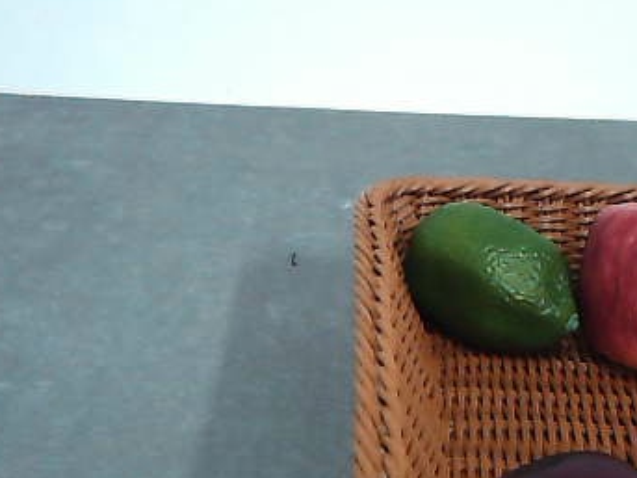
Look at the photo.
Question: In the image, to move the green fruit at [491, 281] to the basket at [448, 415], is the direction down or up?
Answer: down

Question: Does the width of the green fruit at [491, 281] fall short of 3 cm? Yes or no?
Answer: No.

